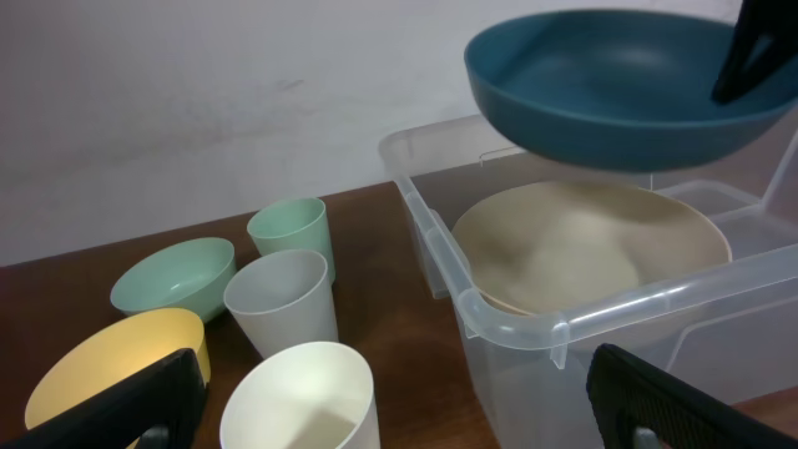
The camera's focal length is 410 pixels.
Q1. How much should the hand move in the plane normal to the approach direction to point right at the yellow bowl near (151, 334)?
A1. 21.1 cm left; 16.0 cm down

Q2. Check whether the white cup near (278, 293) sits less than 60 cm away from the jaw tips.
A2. Yep

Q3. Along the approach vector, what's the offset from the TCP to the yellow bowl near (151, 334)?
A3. 19.3 cm

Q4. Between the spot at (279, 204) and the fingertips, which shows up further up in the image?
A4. The spot at (279, 204)

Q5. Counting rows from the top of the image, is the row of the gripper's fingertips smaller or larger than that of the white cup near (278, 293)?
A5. Larger

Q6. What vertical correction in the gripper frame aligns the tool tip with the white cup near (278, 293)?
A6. 12.4 cm down

